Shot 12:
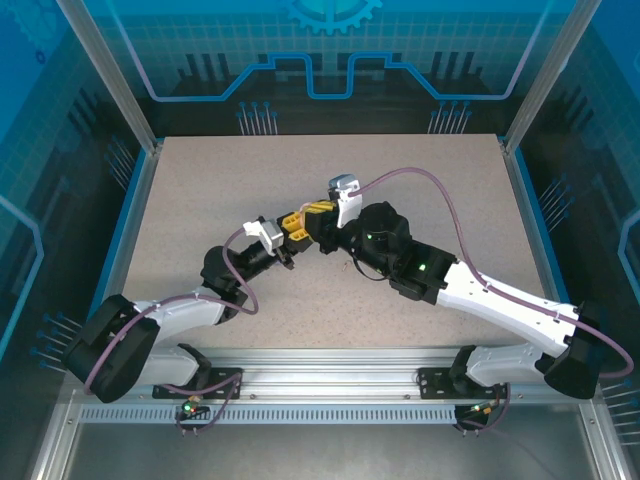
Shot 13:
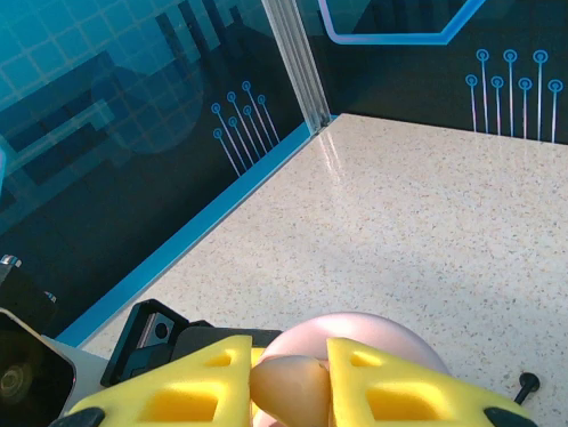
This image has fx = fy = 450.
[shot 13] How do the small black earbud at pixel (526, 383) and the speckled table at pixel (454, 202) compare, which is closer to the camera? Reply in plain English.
In the depth comparison of the small black earbud at pixel (526, 383) and the speckled table at pixel (454, 202), the closer one is the small black earbud.
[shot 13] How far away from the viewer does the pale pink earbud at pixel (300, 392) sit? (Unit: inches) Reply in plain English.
Looking through the camera, the pale pink earbud at pixel (300, 392) is about 3.2 inches away.
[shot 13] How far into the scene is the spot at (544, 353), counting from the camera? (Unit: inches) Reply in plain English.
The camera's distance to the spot at (544, 353) comes out to 16.1 inches.
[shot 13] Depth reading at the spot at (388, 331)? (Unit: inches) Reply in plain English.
The spot at (388, 331) is at a depth of 4.1 inches.
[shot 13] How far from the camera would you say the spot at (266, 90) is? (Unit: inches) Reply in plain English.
Relative to the camera, the spot at (266, 90) sits at a depth of 32.2 inches.
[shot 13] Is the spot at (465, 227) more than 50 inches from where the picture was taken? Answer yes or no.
no
